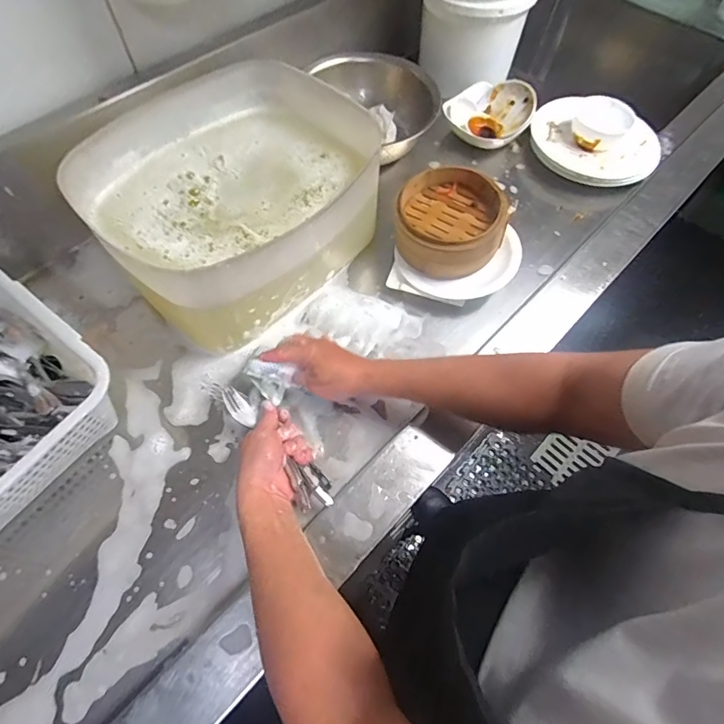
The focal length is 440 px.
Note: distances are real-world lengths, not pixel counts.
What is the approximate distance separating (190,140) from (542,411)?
635 millimetres

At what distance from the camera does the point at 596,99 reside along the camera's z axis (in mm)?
817

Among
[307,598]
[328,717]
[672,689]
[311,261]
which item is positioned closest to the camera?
[672,689]

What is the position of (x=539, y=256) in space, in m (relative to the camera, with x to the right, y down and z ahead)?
(0.295, -0.176, 0.733)

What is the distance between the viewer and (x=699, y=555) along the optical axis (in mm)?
226

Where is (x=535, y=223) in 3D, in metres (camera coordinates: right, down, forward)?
(0.300, -0.239, 0.761)

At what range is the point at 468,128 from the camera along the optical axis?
0.827 meters

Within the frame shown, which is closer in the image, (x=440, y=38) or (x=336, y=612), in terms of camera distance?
(x=336, y=612)

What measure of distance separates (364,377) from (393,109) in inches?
24.91

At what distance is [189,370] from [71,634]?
329 mm

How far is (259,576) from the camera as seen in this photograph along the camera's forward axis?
1.317 ft

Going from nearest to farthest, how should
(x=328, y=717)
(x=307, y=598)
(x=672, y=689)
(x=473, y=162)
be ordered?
1. (x=672, y=689)
2. (x=328, y=717)
3. (x=307, y=598)
4. (x=473, y=162)

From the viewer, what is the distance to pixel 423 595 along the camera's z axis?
53.0 centimetres

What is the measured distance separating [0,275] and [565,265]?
2.626 feet

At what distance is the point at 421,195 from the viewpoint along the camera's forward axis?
2.270 feet

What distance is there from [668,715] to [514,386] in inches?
11.81

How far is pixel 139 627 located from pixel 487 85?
1.044 meters

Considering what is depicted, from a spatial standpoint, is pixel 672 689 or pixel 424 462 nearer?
pixel 672 689

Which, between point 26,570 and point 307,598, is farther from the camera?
point 26,570

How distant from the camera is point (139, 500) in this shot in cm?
54.4

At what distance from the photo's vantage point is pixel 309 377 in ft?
1.823

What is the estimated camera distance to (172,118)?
2.198 ft

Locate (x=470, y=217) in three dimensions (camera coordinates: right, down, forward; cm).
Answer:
(16.5, -21.9, 66.8)
